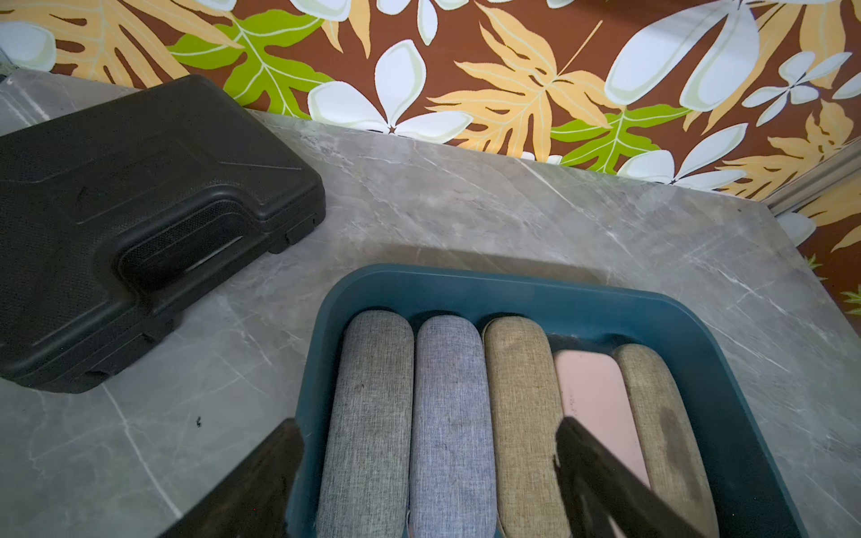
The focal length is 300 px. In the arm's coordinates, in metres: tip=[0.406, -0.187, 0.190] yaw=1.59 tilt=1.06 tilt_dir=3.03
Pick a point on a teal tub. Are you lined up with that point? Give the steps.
Teal tub: at (593, 318)
Going straight down, the gripper lands at: (383, 458)
Error right in the image ≈ 0.205 m
Error up in the image ≈ 0.115 m
Image right, in the arm's axes = (cos(yaw), sin(yaw)) = (cos(1.59), sin(1.59)) = (-0.019, 1.000)
Image up, in the arm's axes = (-sin(yaw), cos(yaw)) = (-1.000, -0.019)
Move = error right × image right + error up × image up = 0.205 × (-0.019, 1.000) + 0.115 × (-1.000, -0.019) = (-0.119, 0.203) m
Target = tip + move = (0.406, -0.187) + (-0.119, 0.203) = (0.287, 0.016) m
Distance to move = √((-0.119)² + 0.203²) = 0.235 m
Lined up (within 0.02 m)? 0.235 ≥ 0.02, so no
